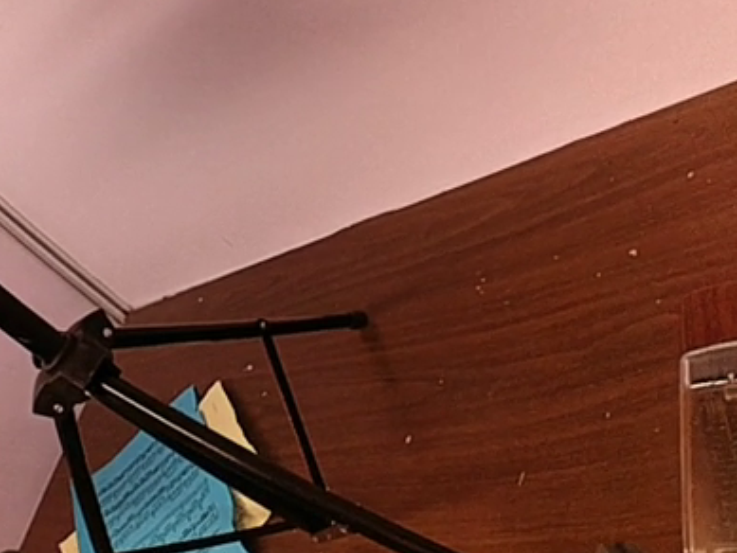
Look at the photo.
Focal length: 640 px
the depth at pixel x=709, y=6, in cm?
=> about 46.1 centimeters
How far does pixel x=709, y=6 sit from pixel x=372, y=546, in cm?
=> about 50.8 centimeters
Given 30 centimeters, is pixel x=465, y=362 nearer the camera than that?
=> no
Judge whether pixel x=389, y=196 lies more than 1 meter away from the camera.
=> no
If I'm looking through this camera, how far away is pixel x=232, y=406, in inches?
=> about 25.8 inches
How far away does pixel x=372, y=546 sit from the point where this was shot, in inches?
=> about 17.4 inches
